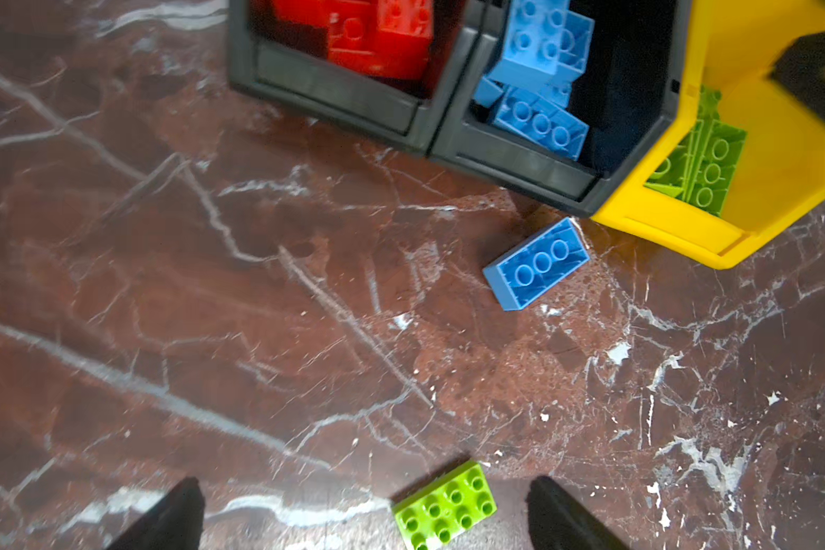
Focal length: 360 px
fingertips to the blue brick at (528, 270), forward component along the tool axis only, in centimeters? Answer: Approximately 15.5 cm.
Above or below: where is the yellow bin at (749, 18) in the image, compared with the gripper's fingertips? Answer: The yellow bin at (749, 18) appears above the gripper's fingertips in the image.
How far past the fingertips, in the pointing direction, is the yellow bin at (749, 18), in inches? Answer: Something like 9.8 in.
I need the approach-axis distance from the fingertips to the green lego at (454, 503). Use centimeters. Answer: Looks like 8.2 cm.
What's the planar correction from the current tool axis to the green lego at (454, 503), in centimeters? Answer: Go 5.6 cm to the right and 12.1 cm down.
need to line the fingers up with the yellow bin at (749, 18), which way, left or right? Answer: Should be right.
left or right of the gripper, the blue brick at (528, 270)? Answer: I'm going with right.
